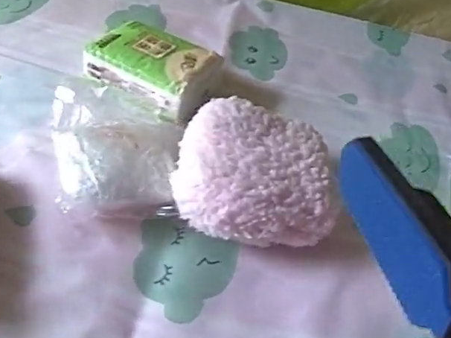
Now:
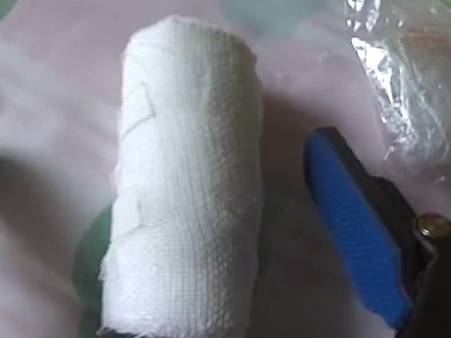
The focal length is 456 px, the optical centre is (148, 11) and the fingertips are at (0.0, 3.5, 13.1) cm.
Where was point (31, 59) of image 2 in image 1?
out of view
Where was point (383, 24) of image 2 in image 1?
[72, 126]
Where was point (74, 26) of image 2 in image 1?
out of view
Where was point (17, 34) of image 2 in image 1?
out of view
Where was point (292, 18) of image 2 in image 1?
[13, 132]
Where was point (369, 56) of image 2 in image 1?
[56, 143]
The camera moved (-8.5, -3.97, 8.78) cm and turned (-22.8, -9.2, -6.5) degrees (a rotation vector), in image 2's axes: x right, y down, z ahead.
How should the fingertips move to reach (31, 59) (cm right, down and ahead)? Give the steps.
Match in image 1: out of view, so can't triangulate
Estimated depth: about 13.7 cm
Right of the camera = (x - centre x) * depth / focal length = (31 - 148) * 13.7 / 456 = -3.5 cm
Down from the camera = (y - centre y) * depth / focal length = (59 - 11) * 13.7 / 456 = 1.4 cm
From the fingertips = (right, down, depth) - fingertips = (-3.5, 1.4, 13.7) - (0.0, 3.5, 13.1) = (-3.5, -2.1, 0.6) cm
Between the fingers? maybe
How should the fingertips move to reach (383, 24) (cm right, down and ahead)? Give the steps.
Match in image 1: (72, 126)
Lens distortion: too large to triangulate
Estimated depth: about 14.4 cm
Right of the camera: about 8.2 cm
Down from the camera: about 0.4 cm
From the fingertips = (right, down, depth) - fingertips = (8.2, 0.4, 14.4) - (0.0, 3.5, 13.1) = (8.2, -3.1, 1.3) cm
Between the fingers? no
